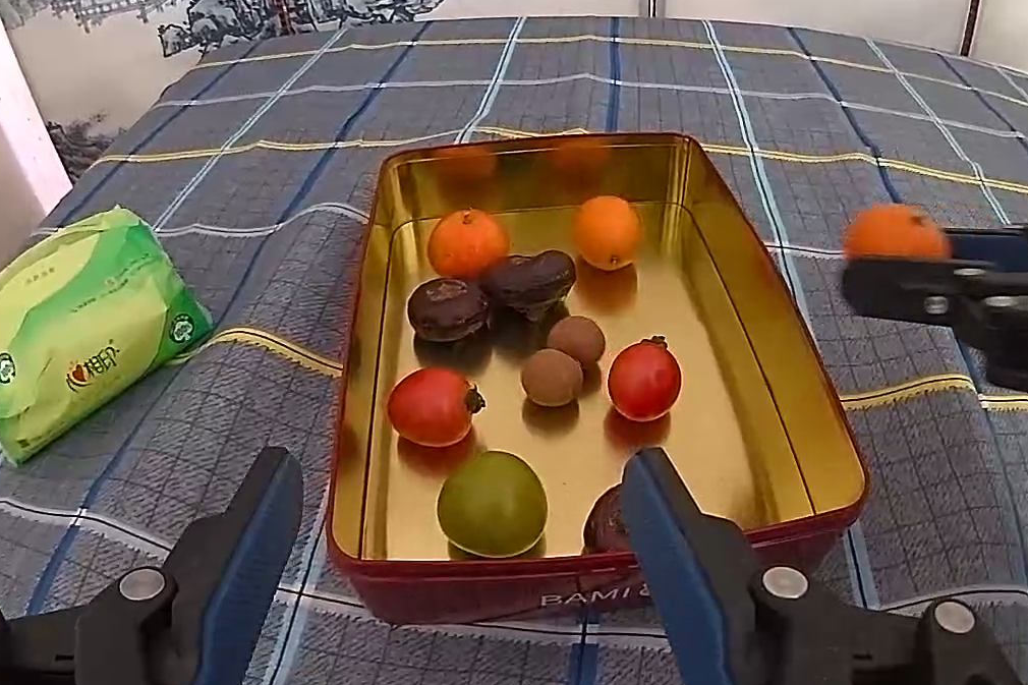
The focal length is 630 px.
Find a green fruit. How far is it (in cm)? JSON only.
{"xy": [493, 503], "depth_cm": 19.9}
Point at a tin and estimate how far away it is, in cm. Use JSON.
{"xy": [759, 258], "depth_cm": 25.3}
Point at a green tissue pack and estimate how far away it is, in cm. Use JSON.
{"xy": [84, 335], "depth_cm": 26.1}
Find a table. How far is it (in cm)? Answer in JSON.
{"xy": [922, 136], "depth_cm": 40.9}
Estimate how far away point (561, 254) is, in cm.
29.2
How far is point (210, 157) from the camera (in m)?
0.47
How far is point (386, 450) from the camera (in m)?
0.25
